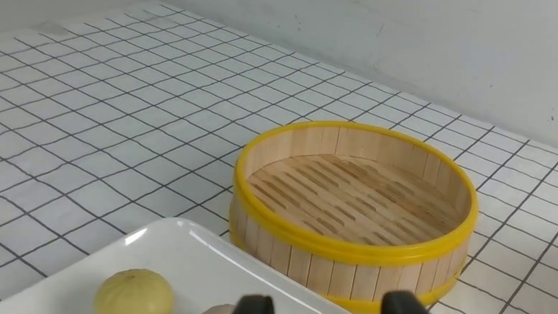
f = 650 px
**Tell me the distance from the camera to the spot at (101, 100). I need it in centimetres.**
Roughly 84.5 cm.

**How far from the camera would you say the spot at (435, 94) is, in centimetres?**
Looks like 93.2 cm.

**the spot at (286, 192) or the spot at (320, 303) nearer to camera**
The spot at (320, 303).

**Which sits closer to the camera, the spot at (368, 132) or the spot at (313, 24), in this frame?**
The spot at (368, 132), by the look of it.

**depth of the spot at (134, 194)
I need it in centimetres.**
The spot at (134, 194) sits about 65.8 cm away.

**distance from the spot at (101, 100) to the spot at (435, 94), in centimetres?**
Just about 45.9 cm.

